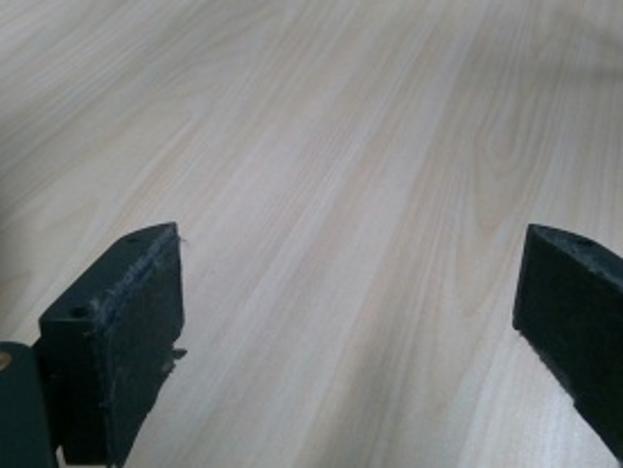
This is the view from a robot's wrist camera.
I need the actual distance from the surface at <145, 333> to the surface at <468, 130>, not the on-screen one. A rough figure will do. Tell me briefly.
About 9 inches.
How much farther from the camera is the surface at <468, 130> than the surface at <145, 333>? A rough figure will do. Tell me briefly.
7 inches, approximately.
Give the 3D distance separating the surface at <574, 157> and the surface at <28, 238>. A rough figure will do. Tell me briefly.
My estimate is 10 inches.
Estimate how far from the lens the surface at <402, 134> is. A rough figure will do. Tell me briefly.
Roughly 10 inches from the viewpoint.
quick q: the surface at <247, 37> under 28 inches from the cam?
yes
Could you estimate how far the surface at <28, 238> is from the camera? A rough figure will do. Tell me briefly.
Around 8 inches.
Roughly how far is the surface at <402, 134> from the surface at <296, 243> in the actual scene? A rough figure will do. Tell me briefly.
The distance is about 4 inches.
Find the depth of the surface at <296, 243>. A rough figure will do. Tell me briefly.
Looks like 8 inches.
